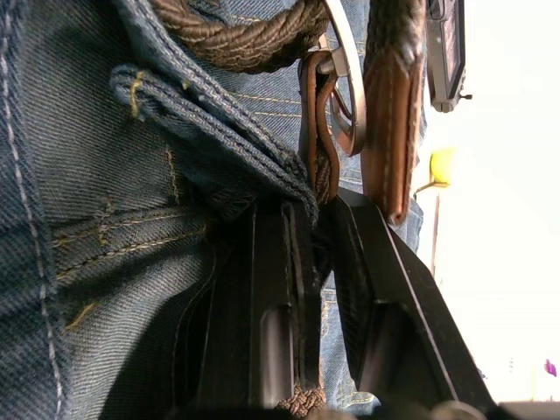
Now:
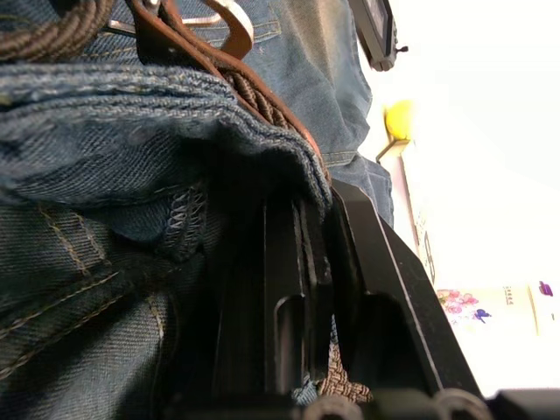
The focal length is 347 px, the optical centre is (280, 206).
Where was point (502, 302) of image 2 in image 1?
[500, 366]
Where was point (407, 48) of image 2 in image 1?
[471, 96]
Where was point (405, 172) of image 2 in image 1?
[438, 211]
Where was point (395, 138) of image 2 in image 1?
[436, 180]
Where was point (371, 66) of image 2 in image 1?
[432, 104]
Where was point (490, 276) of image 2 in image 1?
[494, 338]
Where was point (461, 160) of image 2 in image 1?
[495, 217]
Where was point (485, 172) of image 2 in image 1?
[516, 235]
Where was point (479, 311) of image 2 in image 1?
hidden
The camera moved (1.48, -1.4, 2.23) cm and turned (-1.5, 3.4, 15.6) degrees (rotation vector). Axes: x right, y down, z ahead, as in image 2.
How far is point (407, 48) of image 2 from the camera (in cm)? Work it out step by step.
Same point in image 1: (471, 96)
Lens distortion: small
Corrected for the turn = (471, 96) rotated by (1.5, -3.4, -15.6) degrees = (410, 45)
Parallax in x = 410 - 407 = 3 px, too small to triangulate
Depth by eye: about 62.1 cm
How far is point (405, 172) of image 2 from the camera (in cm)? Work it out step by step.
Same point in image 1: (438, 211)
Lens distortion: small
Corrected for the turn = (438, 211) rotated by (1.5, -3.4, -15.6) degrees = (409, 163)
Parallax in y = 163 - 172 = -9 px, too small to triangulate
Depth by eye: about 52.0 cm
